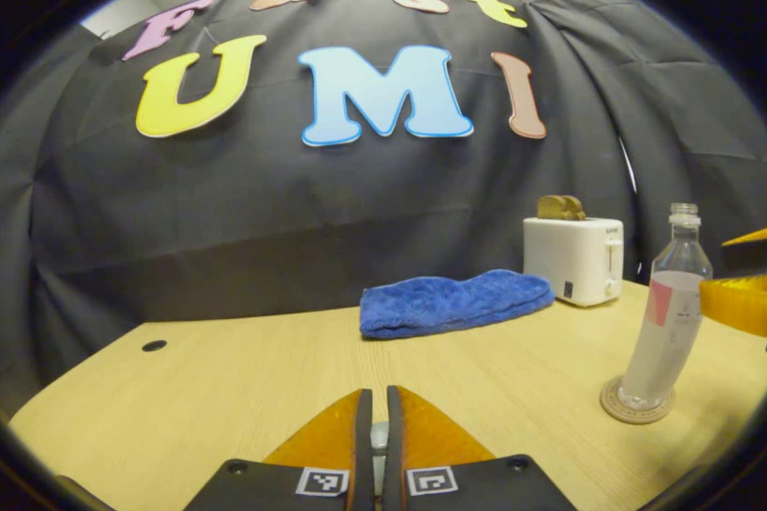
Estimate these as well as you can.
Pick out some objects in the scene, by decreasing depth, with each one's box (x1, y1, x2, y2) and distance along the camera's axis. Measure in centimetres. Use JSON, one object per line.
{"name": "brown letter I", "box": [491, 52, 546, 138], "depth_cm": 56.4}
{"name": "blue letter M", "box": [298, 46, 473, 146], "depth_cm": 51.2}
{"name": "blue towel", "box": [360, 269, 554, 339], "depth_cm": 49.0}
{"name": "white toaster", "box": [523, 217, 624, 306], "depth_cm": 39.2}

